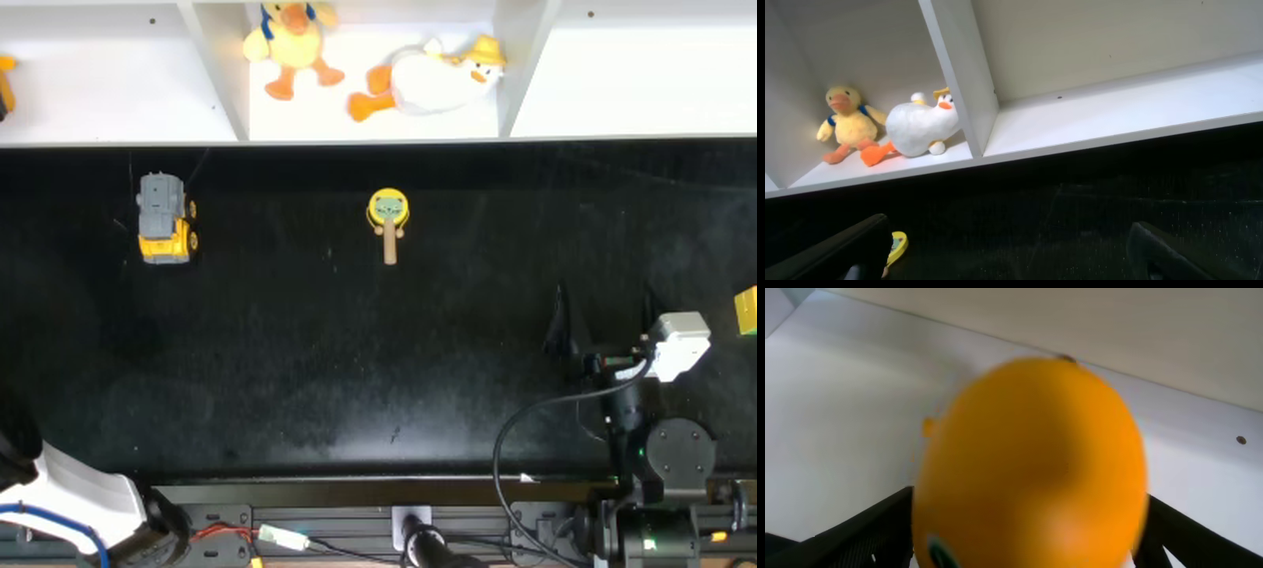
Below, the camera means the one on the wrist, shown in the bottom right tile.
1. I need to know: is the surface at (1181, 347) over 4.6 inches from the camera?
Yes
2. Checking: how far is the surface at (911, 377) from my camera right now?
7.8 inches
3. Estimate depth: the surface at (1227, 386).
8.1 inches
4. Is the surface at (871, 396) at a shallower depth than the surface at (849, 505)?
No
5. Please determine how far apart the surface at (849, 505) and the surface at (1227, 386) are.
11.6 inches
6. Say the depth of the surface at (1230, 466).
7.6 inches
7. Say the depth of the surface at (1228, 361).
7.3 inches
